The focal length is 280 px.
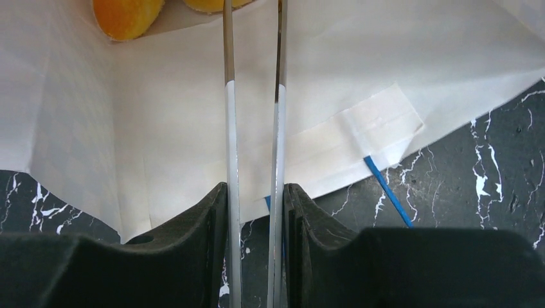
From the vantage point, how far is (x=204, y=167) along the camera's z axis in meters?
0.251

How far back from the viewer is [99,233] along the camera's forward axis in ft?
0.867

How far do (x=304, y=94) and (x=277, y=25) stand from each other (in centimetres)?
6.9

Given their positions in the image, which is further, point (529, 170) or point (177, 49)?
point (177, 49)

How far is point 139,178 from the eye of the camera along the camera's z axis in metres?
0.259

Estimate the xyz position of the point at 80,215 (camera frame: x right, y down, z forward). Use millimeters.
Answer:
(-189, 57, 271)

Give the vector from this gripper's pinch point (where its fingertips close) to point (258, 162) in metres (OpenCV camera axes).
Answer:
(-0.005, -0.012, 0.093)

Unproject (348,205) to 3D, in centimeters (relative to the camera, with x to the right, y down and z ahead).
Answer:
(6.2, 4.0, 22.8)

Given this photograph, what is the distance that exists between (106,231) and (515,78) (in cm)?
37.9

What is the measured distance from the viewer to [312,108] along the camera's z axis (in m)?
0.240

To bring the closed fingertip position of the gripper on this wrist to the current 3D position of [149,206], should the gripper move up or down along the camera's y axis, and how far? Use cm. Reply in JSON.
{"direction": "down", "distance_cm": 2.8}

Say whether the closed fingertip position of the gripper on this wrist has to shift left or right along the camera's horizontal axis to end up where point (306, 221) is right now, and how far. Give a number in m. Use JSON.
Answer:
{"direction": "right", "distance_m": 0.019}

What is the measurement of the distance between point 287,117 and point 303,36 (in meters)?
0.073

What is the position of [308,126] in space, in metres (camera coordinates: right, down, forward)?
(0.031, -0.026, 0.239)

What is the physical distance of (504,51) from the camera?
22.1 cm

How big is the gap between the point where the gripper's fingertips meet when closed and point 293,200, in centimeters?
3.9

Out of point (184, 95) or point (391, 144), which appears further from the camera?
point (184, 95)

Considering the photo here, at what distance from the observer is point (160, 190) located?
255mm

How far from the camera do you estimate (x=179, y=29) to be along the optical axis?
0.258 meters

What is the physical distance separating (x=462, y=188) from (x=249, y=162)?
0.172 metres

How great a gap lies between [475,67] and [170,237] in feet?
0.859

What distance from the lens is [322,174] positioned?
0.763 ft

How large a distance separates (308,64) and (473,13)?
0.456 feet

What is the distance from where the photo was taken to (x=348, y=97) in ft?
0.782
